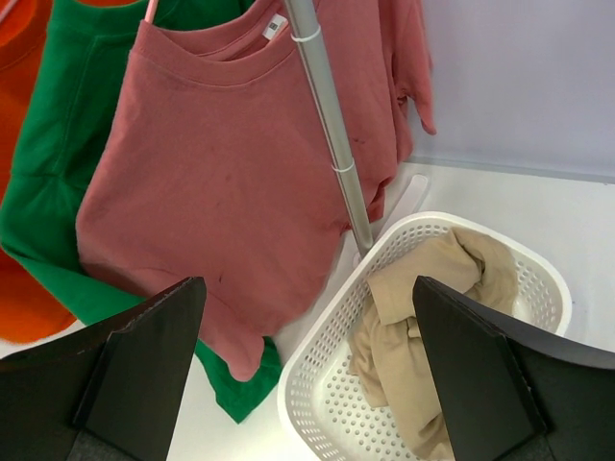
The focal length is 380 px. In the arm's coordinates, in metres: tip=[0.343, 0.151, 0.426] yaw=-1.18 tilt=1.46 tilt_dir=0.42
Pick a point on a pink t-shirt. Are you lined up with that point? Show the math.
Pink t-shirt: at (214, 186)
Where the gripper would land, going straight down: (382, 419)
Gap right in the picture ≈ -0.107 m
Gap up in the picture ≈ 0.151 m
Picture right, in the arm's axes = (cos(yaw), sin(yaw)) = (cos(-1.18), sin(-1.18)) = (0.381, -0.925)
Picture up, in the arm's axes = (-sin(yaw), cos(yaw)) = (0.925, 0.381)
Move = gap right × picture right + gap up × picture up = -0.107 × (0.381, -0.925) + 0.151 × (0.925, 0.381) = (0.099, 0.157) m
Target = tip + move = (0.343, 0.151) + (0.099, 0.157) = (0.442, 0.308) m
Length of the move = √(0.099² + 0.157²) = 0.186 m
Lined up (within 0.02 m)? 0.186 ≥ 0.02, so no
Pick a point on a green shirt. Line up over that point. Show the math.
Green shirt: at (90, 38)
Where the gripper would land, going straight down: (382, 419)
Gap right in the picture ≈ -0.146 m
Gap up in the picture ≈ 0.186 m
Picture right, in the arm's axes = (cos(yaw), sin(yaw)) = (cos(-1.18), sin(-1.18)) = (0.381, -0.925)
Picture up, in the arm's axes = (-sin(yaw), cos(yaw)) = (0.925, 0.381)
Move = gap right × picture right + gap up × picture up = -0.146 × (0.381, -0.925) + 0.186 × (0.925, 0.381) = (0.116, 0.206) m
Target = tip + move = (0.343, 0.151) + (0.116, 0.206) = (0.459, 0.357) m
Length of the move = √(0.116² + 0.206²) = 0.236 m
Lined up already (within 0.02 m)? 0.236 ≥ 0.02, so no
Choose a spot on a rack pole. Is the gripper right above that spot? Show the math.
Rack pole: at (336, 134)
Where the gripper would land, going straight down: (382, 419)
Gap right in the picture ≈ 0.001 m
Gap up in the picture ≈ 0.202 m
Picture right, in the arm's axes = (cos(yaw), sin(yaw)) = (cos(-1.18), sin(-1.18)) = (0.381, -0.925)
Picture up, in the arm's axes = (-sin(yaw), cos(yaw)) = (0.925, 0.381)
Move = gap right × picture right + gap up × picture up = 0.001 × (0.381, -0.925) + 0.202 × (0.925, 0.381) = (0.187, 0.076) m
Target = tip + move = (0.343, 0.151) + (0.187, 0.076) = (0.530, 0.227) m
Length of the move = √(0.187² + 0.076²) = 0.202 m
Lined up (within 0.02 m)? 0.202 ≥ 0.02, so no
